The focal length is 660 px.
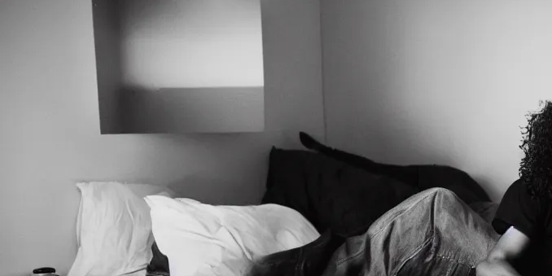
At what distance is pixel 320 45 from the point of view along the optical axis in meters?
3.60

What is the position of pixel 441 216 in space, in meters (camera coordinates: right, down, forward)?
(0.50, 0.24, 1.99)

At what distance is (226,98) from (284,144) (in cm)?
62

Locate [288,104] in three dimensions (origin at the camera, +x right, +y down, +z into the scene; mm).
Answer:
(65, -169, 3371)

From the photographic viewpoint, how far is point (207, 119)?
9.07ft

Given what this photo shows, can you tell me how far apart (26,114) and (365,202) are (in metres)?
1.32

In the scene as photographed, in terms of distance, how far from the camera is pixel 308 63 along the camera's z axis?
11.5 feet

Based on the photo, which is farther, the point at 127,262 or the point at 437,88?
the point at 437,88

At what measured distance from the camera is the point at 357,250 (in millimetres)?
2058

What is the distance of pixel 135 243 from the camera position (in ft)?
8.01

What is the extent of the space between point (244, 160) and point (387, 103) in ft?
2.64

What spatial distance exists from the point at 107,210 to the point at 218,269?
0.56 m

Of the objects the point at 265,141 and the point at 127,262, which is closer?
the point at 127,262

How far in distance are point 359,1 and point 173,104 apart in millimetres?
1298

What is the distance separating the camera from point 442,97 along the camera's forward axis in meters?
3.14

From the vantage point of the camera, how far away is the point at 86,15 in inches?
99.8

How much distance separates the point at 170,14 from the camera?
2629 millimetres

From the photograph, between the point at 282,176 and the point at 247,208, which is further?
the point at 282,176

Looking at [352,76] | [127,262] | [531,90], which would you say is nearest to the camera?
[127,262]

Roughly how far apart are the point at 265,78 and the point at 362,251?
139 cm

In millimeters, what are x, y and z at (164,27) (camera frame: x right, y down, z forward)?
(-431, -431, 2614)

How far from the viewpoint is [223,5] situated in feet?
9.21

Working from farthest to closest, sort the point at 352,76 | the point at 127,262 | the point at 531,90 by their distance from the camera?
the point at 352,76 → the point at 531,90 → the point at 127,262
